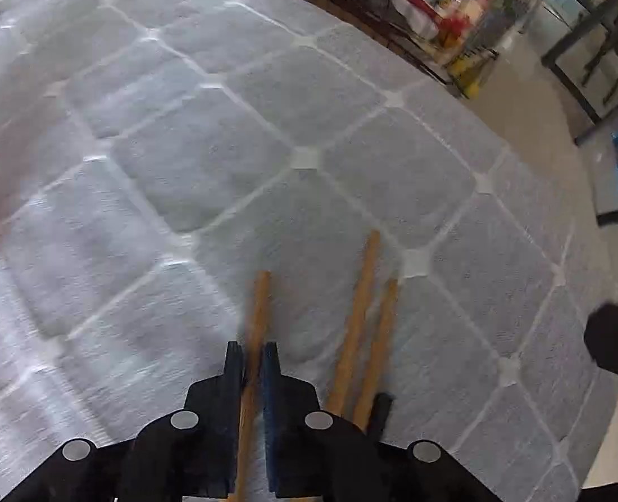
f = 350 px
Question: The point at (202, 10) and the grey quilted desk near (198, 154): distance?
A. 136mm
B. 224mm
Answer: A. 136mm

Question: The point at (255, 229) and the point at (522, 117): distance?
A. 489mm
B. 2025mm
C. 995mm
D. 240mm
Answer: C. 995mm

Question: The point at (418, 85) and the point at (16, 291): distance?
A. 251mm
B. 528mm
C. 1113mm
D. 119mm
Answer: A. 251mm

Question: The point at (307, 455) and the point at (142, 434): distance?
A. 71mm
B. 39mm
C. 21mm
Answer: B. 39mm

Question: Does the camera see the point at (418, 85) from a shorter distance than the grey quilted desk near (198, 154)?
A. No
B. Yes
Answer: A. No

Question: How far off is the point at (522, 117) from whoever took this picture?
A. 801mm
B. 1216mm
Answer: A. 801mm

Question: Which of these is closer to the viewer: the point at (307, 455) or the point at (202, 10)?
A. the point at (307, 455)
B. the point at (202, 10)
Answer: A. the point at (307, 455)

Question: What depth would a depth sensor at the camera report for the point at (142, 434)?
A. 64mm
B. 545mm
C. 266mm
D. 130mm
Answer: A. 64mm

